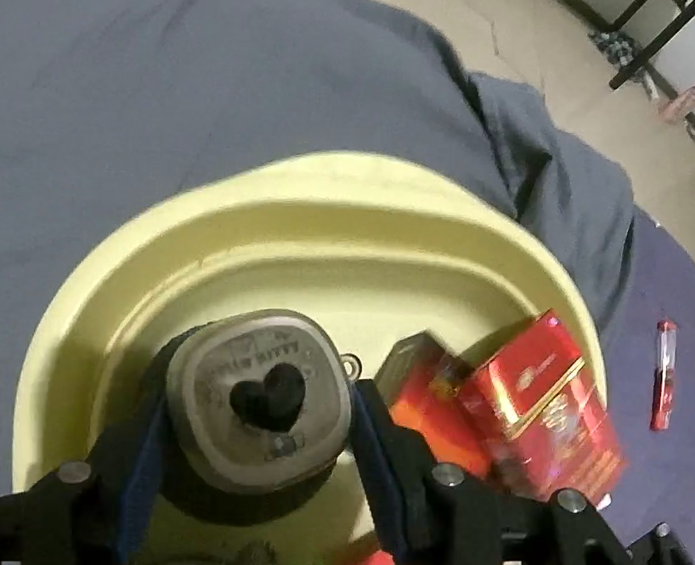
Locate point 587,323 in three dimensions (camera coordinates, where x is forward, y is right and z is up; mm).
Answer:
(187, 119, -19)

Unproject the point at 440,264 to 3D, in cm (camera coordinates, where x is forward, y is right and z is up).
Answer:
(18.1, 4.0, 0.7)

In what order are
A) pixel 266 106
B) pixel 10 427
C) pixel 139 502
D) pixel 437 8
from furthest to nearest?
pixel 437 8 → pixel 266 106 → pixel 10 427 → pixel 139 502

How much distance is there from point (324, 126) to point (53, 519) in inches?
7.45

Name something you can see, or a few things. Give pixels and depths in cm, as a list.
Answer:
- pale yellow basin [334,191]: 15.3 cm
- grey blanket [16,99]: 14.7 cm
- grey heart-marked cap [260,399]: 9.2 cm

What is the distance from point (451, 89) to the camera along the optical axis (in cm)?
23.1

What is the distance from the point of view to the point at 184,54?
0.602ft

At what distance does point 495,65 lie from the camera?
3.599 ft

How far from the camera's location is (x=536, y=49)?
1231 mm

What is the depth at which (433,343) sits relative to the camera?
0.165m

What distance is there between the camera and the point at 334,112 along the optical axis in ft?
0.659

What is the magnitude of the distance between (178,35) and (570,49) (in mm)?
1703

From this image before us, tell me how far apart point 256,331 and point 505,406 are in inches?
3.85

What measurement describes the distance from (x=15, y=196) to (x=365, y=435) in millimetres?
167

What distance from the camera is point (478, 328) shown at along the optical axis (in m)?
0.191

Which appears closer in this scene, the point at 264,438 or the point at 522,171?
the point at 264,438

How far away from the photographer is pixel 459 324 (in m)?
0.189

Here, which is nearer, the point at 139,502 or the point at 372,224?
the point at 139,502
